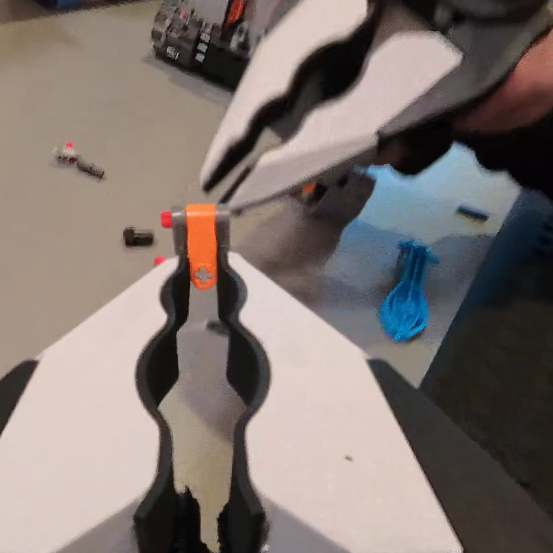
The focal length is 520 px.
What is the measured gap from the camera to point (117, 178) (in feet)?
1.030

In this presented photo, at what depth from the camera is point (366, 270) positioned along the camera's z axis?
1.106 ft

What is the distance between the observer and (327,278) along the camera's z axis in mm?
319

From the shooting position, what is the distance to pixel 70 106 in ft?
1.149

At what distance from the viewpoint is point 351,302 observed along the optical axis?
311 mm

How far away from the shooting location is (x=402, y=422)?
0.084 meters

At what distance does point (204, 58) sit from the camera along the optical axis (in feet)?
1.402
